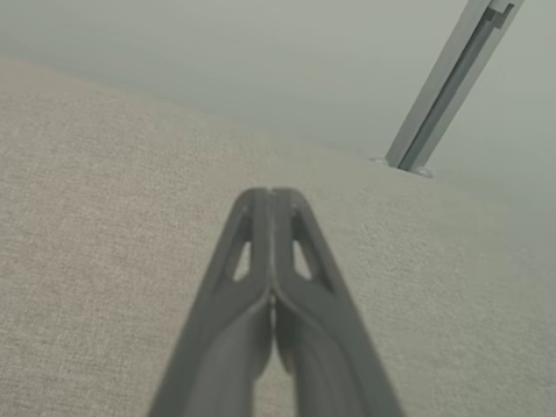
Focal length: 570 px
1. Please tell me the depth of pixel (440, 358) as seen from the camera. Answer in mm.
That's 314 mm.
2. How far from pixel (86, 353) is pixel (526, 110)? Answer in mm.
Straight line: 755 mm.
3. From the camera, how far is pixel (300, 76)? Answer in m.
The depth is 0.749 m.
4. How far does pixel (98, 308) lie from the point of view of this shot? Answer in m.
0.261 m from the camera.
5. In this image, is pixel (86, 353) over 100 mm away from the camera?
Yep.
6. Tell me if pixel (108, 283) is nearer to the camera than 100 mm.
Nope.
